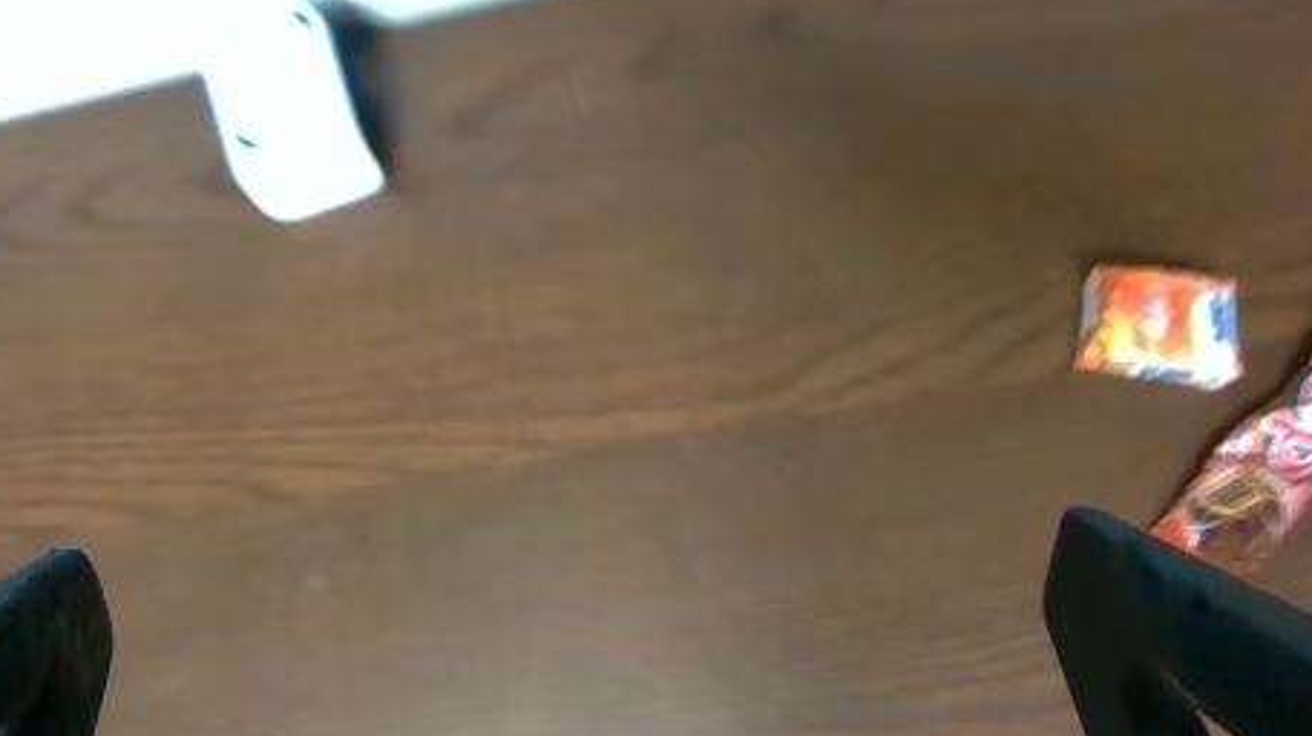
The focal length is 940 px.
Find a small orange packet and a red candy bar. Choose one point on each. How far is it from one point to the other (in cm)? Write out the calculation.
Small orange packet: at (1160, 323), depth ≈ 49.1 cm
Red candy bar: at (1304, 429), depth ≈ 47.0 cm
Gap in the image plane ≈ 8.1 cm
Depth gap = 49.1 − 47.0 = 2.1 cm
Straight-line distance = √(gap in the image plane² + depth gap²) = √(8.1² + 2.1²) = 8.4 cm
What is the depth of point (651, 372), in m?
0.574
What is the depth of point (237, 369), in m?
0.639
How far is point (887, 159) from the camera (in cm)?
59.2
